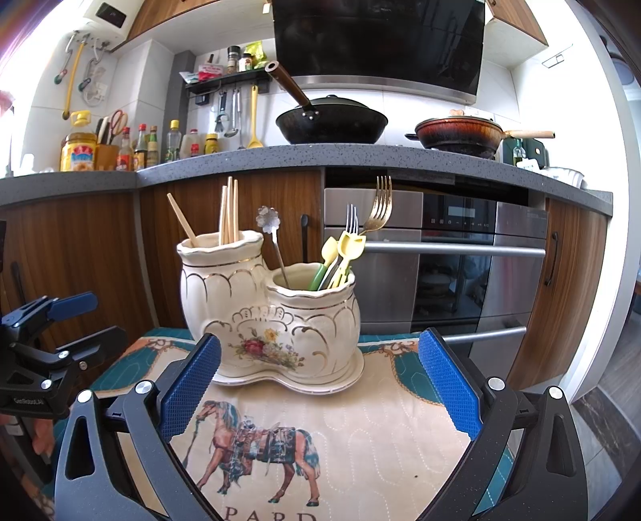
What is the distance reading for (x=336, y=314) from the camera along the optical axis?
193 millimetres

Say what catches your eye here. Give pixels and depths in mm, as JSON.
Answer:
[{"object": "steel oven", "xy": [453, 256], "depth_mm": 471}, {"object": "black wok", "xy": [333, 120], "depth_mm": 578}, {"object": "red pan", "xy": [459, 134], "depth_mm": 568}, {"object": "flower-topped metal spoon", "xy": [272, 229], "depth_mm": 242}, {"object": "white ceramic two-pot utensil holder", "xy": [269, 313], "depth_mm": 197}, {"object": "quilted horse-print cloth", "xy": [361, 437], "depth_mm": 166}]

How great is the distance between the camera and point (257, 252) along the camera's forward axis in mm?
209

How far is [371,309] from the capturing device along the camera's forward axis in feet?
1.692

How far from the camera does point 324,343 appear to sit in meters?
0.188

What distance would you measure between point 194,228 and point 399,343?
463mm

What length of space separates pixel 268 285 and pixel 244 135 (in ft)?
3.132

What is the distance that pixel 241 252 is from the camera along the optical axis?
0.629 ft

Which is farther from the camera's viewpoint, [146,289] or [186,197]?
[146,289]

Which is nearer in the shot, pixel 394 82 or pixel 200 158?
pixel 200 158

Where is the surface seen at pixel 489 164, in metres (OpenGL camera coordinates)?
(0.345, 0.204, -0.388)

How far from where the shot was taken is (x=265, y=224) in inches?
9.53

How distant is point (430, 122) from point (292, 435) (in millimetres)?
812

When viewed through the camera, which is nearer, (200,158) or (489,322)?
(200,158)

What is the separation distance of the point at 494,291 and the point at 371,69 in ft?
3.051

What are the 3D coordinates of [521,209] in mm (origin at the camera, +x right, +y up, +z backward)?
(475, 132, -429)

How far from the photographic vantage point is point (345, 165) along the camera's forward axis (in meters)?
0.416

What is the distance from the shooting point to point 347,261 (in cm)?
22.2
